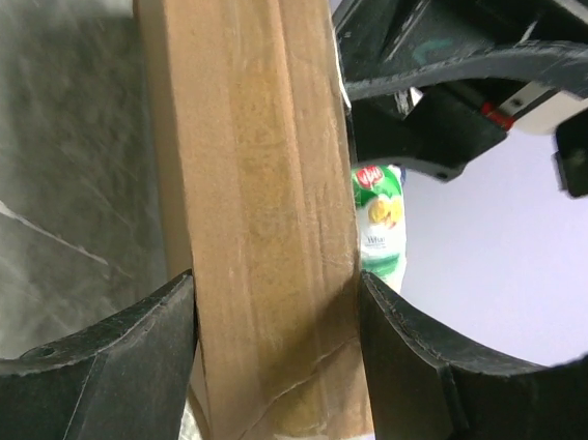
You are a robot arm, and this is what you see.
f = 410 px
Guess how far the surface at column 325, row 119 is from the lens. (Unit: meters)
Answer: 0.144 m
Guess how far the surface at column 166, row 271 is from the lens. (Unit: meters)
Answer: 0.312 m
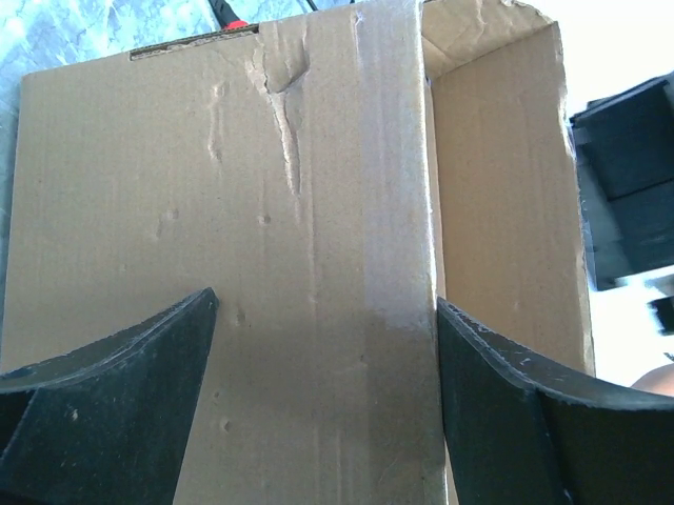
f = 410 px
Guess how far the surface at column 359, row 146 is from the lens. (Unit: meters)
Answer: 0.143 m
Guess how far the surface at column 562, row 466 is from the lens. (Unit: meters)
Answer: 0.061 m
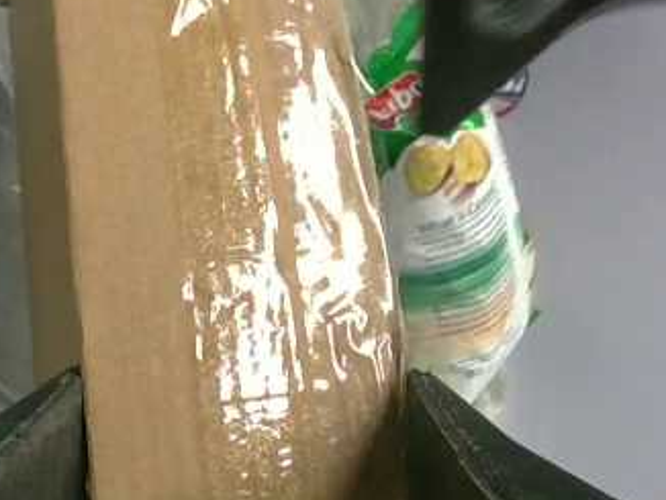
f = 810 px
Guess how far the surface at column 274, row 119 is from the lens. (Unit: meters)
Answer: 0.151 m
Guess how far the surface at column 383, row 390 is from the lens. (Unit: meters)
Answer: 0.143 m
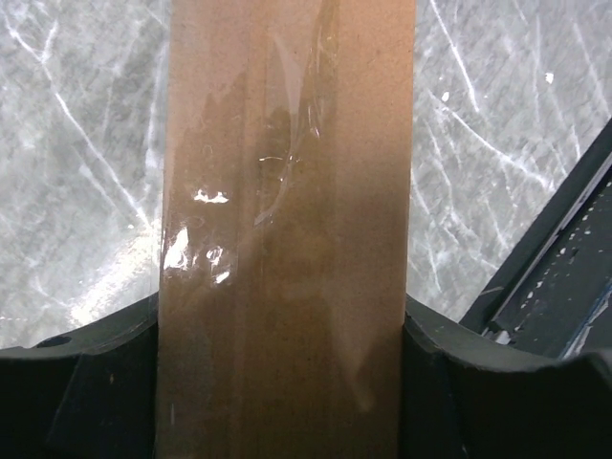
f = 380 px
Guess how far the surface at column 449, row 103 is from the lens. (Unit: meters)
Answer: 0.308 m
Guess how far the surface at column 370, row 280 is from the lens. (Unit: meters)
Answer: 0.100 m
